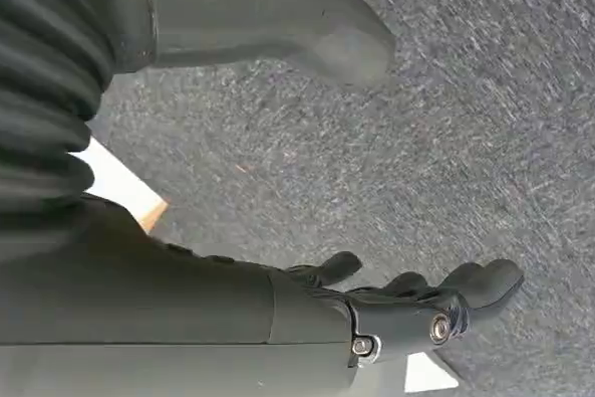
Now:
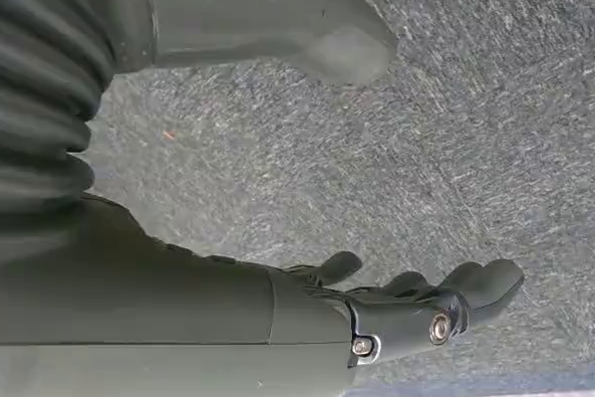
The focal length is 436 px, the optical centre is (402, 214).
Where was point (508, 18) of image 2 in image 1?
[584, 15]
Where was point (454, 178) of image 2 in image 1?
[530, 189]
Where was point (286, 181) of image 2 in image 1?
[355, 205]
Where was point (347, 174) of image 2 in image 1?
[417, 193]
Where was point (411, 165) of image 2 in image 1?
[484, 179]
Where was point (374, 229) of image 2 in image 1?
[447, 248]
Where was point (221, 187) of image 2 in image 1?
[291, 215]
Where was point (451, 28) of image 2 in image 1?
[521, 33]
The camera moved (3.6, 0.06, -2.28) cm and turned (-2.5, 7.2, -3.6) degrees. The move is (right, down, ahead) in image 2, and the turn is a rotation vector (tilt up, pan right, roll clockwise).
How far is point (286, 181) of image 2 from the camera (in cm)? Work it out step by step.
Same point in image 1: (355, 205)
Lens distortion: small
With the camera's turn undone = (355, 205) rotated by (2.5, -7.2, 3.6) degrees = (300, 181)
Parallax in x = 300 − 286 = 14 px
Pixels from centre = 300 − 402 = -102 px
Depth = (focal length × move right − pixels from centre × move ahead) ÷ parallax = (436 × 3.6 − (-102) × (-2.28)) ÷ 14 = (1569.6 − 232.56) ÷ 14 = 1337.04 ÷ 14 = 95.5 cm
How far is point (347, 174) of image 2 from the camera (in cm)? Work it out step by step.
Same point in image 1: (417, 193)
Lens distortion: small
With the camera's turn undone = (417, 193) rotated by (2.5, -7.2, 3.6) degrees = (364, 173)
Parallax in x = 364 − 347 = 17 px
Pixels from centre = 364 − 402 = -38 px
Depth = (focal length × move right − pixels from centre × move ahead) ÷ parallax = (436 × 3.6 − (-38) × (-2.28)) ÷ 17 = (1569.6 − 86.64) ÷ 17 = 1482.96 ÷ 17 = 87.2 cm
